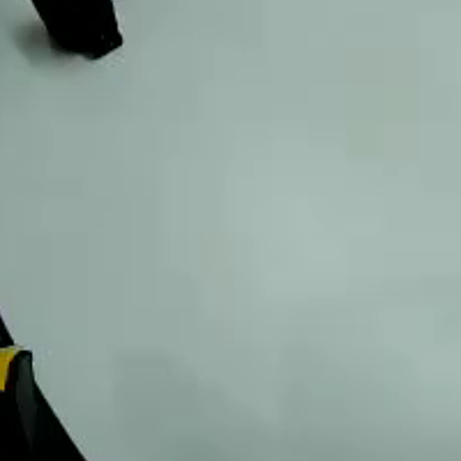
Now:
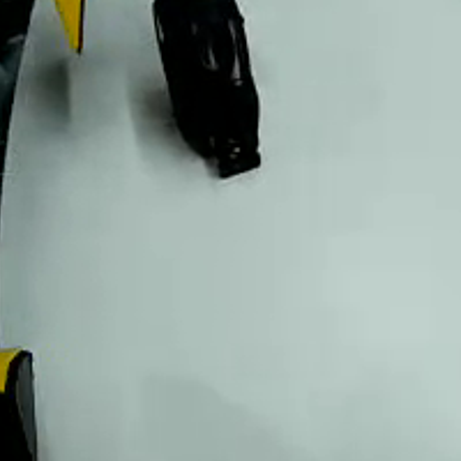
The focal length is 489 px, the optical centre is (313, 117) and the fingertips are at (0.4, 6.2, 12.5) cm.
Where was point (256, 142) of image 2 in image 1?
[117, 28]
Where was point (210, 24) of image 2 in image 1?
out of view
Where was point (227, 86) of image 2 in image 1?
out of view
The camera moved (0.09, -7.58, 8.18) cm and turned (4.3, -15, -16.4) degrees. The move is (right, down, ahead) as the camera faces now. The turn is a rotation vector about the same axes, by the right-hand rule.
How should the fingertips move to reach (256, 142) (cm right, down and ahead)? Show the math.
Match in image 1: (117, 28)
Lens distortion: too large to triangulate
Estimated depth ≈ 26.4 cm
Right of the camera = (x - centre x) × depth / focal length = (256 - 313) × 26.4 / 489 = -3.1 cm
Down from the camera = (y - centre y) × depth / focal length = (142 - 117) × 26.4 / 489 = 1.3 cm
From the fingertips = (right, down, depth) - fingertips = (-3.1, 1.3, 26.4) - (0.4, 6.2, 12.5) = (-3.5, -4.9, 13.9) cm
Would closing now pinch that exact spot? no
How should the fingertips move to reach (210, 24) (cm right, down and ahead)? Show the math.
Match in image 1: out of view, so can't triangulate
Estimated depth ≈ 25.0 cm
Right of the camera ≈ -5.4 cm
Down from the camera ≈ -4.9 cm
From the fingertips = (right, down, depth) - fingertips = (-5.4, -4.9, 25.0) - (0.4, 6.2, 12.5) = (-5.8, -11.1, 12.5) cm
Would closing now pinch that exact spot? no
